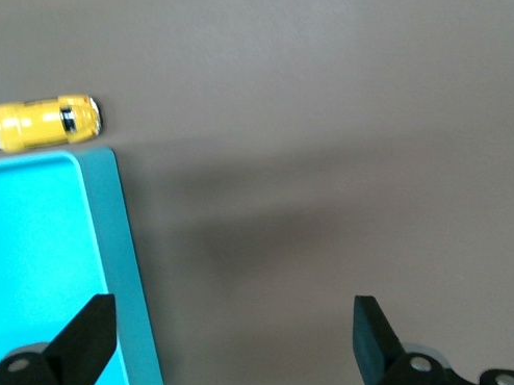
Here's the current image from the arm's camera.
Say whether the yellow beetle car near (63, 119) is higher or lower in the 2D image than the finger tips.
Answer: higher
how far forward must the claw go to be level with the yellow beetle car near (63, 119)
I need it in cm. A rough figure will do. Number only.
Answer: 24
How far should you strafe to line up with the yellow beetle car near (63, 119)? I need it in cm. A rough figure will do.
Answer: left: 19
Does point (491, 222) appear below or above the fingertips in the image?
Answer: above
